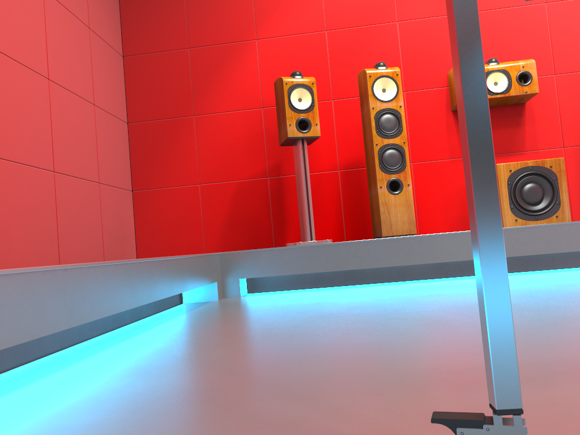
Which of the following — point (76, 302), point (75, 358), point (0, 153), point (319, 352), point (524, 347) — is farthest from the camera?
point (0, 153)

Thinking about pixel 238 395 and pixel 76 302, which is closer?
pixel 238 395

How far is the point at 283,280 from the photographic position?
2909 mm

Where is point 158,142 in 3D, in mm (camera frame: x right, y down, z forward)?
(-955, -544, 3641)

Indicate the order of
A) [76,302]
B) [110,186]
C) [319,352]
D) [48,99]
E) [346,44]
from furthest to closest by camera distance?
[346,44]
[110,186]
[48,99]
[76,302]
[319,352]

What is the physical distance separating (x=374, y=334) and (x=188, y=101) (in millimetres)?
2752

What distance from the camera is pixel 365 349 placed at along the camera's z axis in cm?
115

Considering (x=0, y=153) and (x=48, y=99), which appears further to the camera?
(x=48, y=99)

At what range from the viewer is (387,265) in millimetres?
2659

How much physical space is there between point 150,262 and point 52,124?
4.49ft

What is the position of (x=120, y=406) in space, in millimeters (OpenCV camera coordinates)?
(-290, 325, 862)

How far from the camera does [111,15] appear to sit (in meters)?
3.57

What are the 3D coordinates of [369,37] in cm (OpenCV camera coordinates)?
(56, -127, 353)

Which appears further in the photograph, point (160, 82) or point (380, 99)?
point (160, 82)

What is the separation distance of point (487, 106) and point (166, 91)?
135 inches

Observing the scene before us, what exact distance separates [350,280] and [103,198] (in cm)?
163

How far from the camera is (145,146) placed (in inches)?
144

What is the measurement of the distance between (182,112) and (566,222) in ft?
8.39

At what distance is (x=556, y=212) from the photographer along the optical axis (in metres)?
2.76

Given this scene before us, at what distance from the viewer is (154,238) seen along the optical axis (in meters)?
3.61

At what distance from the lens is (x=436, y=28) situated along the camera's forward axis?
3483 mm

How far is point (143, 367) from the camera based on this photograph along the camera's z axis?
1.17 m

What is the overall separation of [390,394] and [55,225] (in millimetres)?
2297
